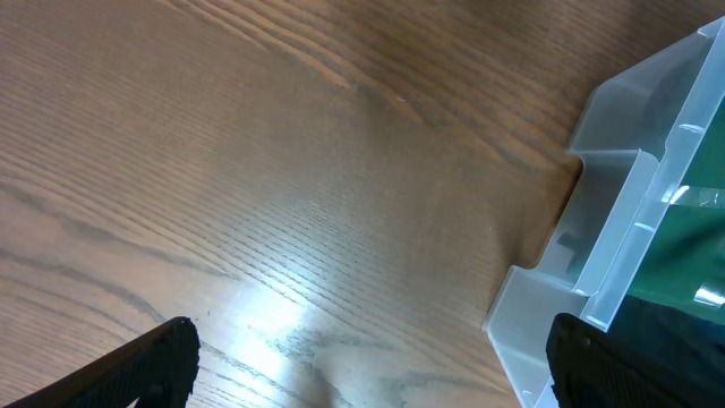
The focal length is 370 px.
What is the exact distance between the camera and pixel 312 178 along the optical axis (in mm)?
302

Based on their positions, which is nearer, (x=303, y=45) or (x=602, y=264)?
(x=602, y=264)

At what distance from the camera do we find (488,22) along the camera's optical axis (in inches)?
11.47

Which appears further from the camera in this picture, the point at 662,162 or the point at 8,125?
the point at 8,125

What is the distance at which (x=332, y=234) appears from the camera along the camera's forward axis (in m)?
0.31

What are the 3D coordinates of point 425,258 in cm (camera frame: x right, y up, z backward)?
(5.0, -4.5, -30.9)

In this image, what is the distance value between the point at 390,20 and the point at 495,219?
0.18 metres

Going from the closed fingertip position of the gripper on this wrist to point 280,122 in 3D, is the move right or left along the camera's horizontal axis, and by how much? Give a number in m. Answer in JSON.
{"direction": "left", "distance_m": 0.068}

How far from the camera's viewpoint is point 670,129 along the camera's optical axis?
0.17 meters

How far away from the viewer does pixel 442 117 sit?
298 millimetres

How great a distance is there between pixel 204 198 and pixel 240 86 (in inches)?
3.78

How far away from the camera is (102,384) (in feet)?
0.22

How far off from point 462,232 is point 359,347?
0.431ft

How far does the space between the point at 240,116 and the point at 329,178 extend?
8.7cm

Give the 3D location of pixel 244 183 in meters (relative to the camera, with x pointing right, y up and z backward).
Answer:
(-0.099, 0.018, -0.302)

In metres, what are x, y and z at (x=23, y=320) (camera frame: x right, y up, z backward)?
(-0.293, -0.099, -0.312)

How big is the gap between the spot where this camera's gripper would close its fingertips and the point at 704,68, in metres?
0.20

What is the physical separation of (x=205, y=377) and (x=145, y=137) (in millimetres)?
210

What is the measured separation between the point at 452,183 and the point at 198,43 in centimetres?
23.2

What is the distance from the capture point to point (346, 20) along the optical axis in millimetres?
290

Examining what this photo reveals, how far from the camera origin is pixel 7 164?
299 mm

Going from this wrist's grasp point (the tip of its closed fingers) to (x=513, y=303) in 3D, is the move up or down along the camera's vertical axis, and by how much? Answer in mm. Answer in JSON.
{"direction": "down", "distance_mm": 45}

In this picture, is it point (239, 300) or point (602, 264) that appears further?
point (239, 300)

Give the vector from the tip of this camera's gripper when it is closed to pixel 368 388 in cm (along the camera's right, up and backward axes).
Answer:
(0.4, -12.6, -22.4)

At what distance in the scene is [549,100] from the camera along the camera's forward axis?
0.30 m
